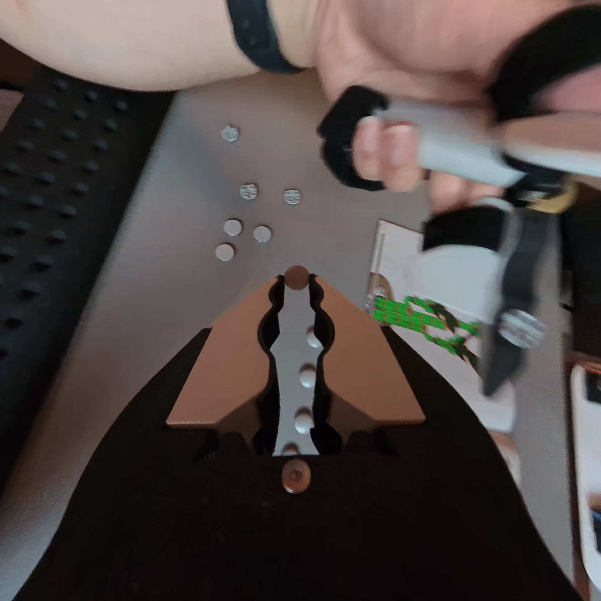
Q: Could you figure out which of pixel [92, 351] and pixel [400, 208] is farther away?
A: Pixel [400, 208].
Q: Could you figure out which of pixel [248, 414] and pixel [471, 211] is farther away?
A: Pixel [471, 211].
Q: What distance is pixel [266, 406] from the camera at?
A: 72 millimeters.
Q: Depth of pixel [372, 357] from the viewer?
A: 82 millimeters.
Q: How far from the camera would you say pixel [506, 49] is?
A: 72 millimeters.
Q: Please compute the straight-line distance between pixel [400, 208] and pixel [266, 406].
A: 289 millimeters.
